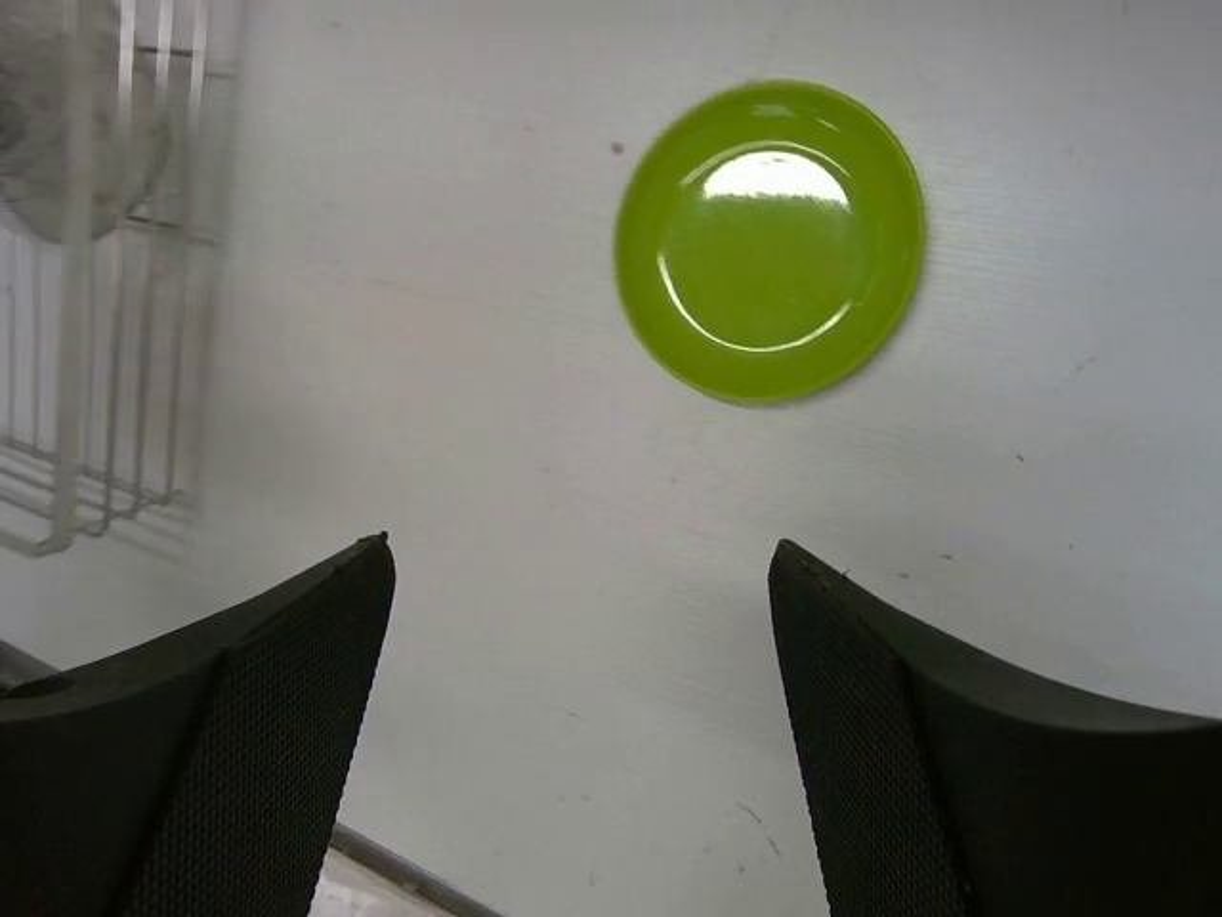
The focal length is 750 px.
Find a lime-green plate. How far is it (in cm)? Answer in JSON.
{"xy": [770, 230], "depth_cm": 37.0}
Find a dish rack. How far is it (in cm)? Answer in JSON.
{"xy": [107, 300], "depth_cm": 55.9}
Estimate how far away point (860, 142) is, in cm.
34.6
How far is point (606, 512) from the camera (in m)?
0.43
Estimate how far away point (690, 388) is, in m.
0.40
